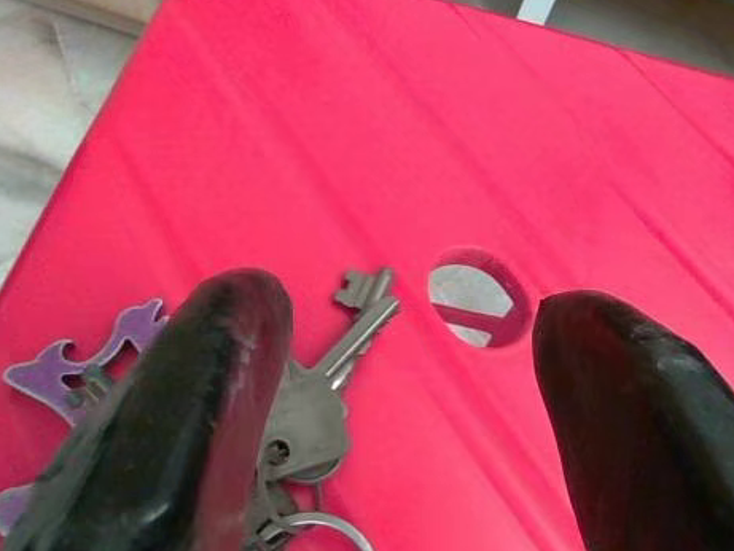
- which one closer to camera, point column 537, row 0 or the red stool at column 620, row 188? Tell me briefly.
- The red stool at column 620, row 188 is nearer the lens.
